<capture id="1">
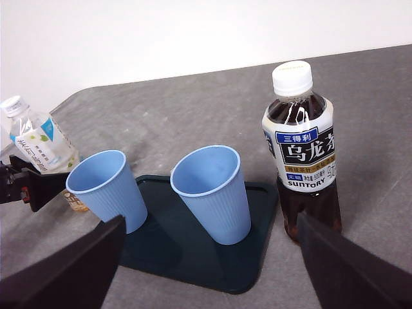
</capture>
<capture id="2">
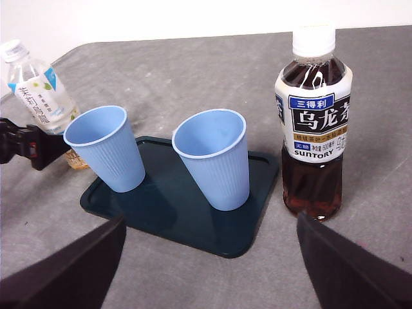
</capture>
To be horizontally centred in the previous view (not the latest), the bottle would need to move left.
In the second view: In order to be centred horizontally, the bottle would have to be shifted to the left.
